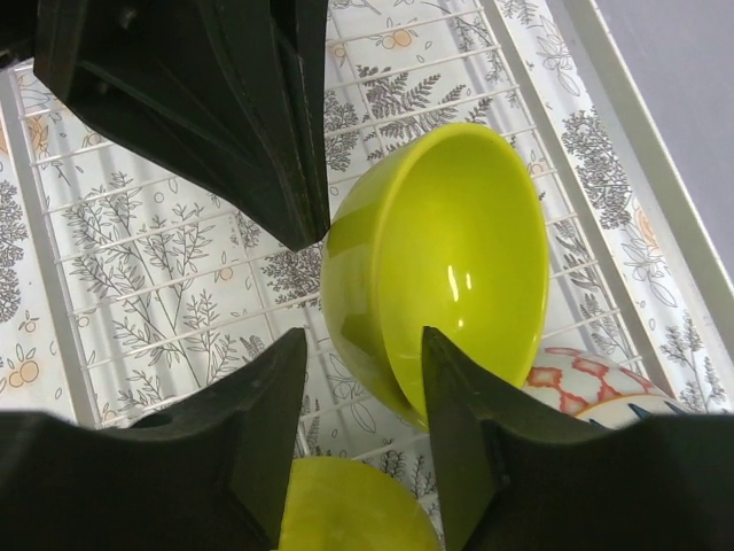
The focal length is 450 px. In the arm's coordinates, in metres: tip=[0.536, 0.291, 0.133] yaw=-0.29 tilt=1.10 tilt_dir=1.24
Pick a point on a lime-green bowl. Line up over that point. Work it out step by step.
Lime-green bowl: at (437, 243)
Spot straight below the gripper: (363, 338)
Error right in the picture ≈ 0.035 m
Error up in the picture ≈ 0.046 m
Picture right, in the arm's axes = (cos(yaw), sin(yaw)) = (cos(-0.29), sin(-0.29)) = (0.958, -0.286)
Picture up, in the arm's axes = (-sin(yaw), cos(yaw)) = (0.286, 0.958)
Move = error right × picture right + error up × picture up = 0.035 × (0.958, -0.286) + 0.046 × (0.286, 0.958) = (0.047, 0.034) m
Target = tip + move = (0.536, 0.291) + (0.047, 0.034) = (0.583, 0.325) m
Length of the move = √(0.047² + 0.034²) = 0.058 m
Lined up to begin with (within 0.02 m)? 0.058 ≥ 0.02, so no
